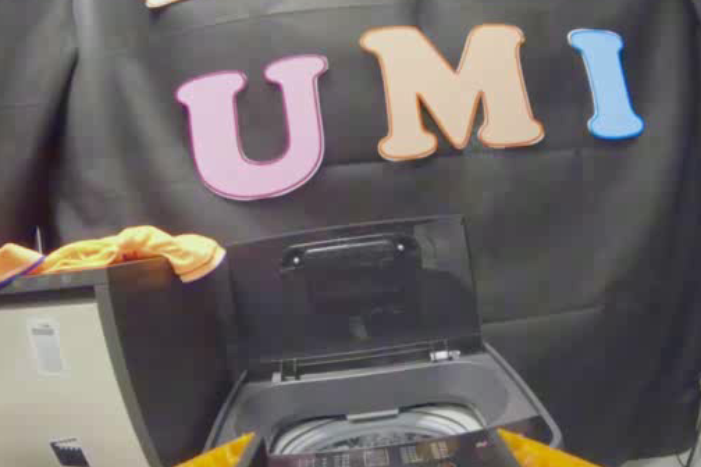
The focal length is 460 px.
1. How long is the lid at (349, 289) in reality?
Approximately 34.7 cm
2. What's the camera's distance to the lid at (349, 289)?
Approximately 64.9 cm
